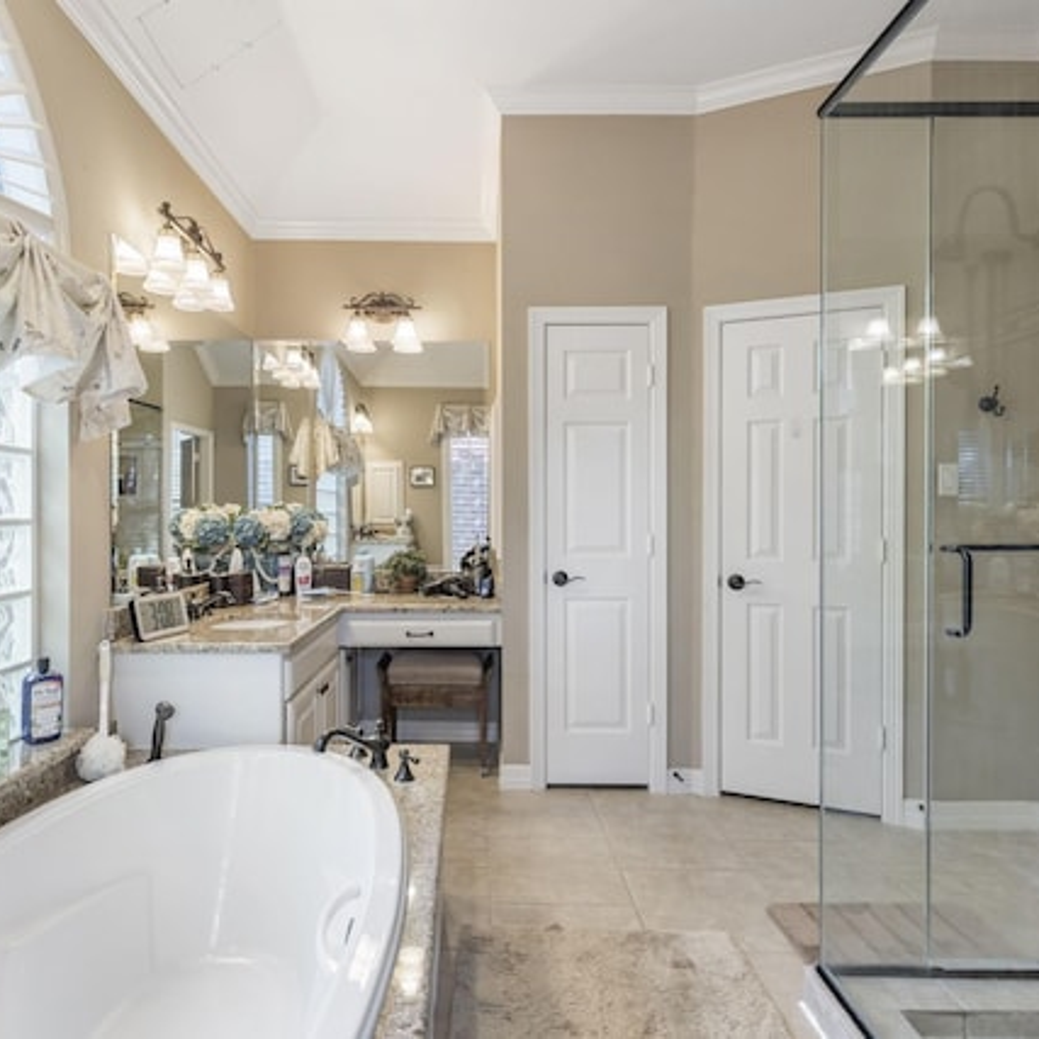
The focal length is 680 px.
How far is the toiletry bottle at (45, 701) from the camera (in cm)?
181.6
